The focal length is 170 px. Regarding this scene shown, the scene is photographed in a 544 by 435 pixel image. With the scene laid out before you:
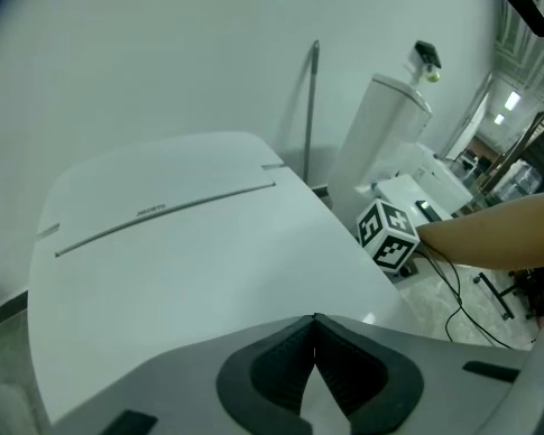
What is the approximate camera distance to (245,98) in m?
0.493

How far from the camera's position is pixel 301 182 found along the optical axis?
10.91 inches

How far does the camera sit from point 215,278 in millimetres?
152

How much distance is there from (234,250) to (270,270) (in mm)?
43

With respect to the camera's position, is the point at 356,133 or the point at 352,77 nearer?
the point at 356,133

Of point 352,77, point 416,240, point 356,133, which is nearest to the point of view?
point 416,240

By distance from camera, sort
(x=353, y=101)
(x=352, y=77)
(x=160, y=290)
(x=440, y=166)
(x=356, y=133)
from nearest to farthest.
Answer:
(x=160, y=290) < (x=356, y=133) < (x=352, y=77) < (x=353, y=101) < (x=440, y=166)

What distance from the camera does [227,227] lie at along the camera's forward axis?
0.635ft

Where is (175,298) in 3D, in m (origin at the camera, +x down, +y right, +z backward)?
(0.068, -0.086, -0.133)

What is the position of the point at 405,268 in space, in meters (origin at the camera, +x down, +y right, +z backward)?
(0.096, 0.249, -0.247)

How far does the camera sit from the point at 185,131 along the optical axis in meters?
0.481

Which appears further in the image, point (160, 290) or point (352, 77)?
point (352, 77)

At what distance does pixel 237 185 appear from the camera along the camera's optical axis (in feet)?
0.798

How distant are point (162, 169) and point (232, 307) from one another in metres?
0.223

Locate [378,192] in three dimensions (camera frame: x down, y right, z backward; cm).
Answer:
(-8.5, 32.7, -45.7)

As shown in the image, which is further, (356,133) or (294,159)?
(294,159)

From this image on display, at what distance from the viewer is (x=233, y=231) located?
0.191 meters

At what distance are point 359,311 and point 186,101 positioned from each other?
23.94 inches

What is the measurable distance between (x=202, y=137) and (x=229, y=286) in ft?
0.983

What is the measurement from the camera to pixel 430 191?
0.990m

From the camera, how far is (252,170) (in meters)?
0.274

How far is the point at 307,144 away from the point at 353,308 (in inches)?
24.26

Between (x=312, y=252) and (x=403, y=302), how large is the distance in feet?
0.439
